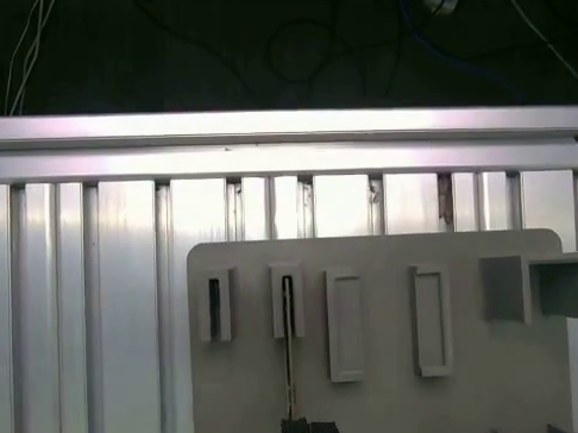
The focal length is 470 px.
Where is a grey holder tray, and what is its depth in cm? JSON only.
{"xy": [429, 337], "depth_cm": 24.8}
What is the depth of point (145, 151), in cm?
26.4
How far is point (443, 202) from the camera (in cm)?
27.1
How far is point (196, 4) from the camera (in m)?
1.095
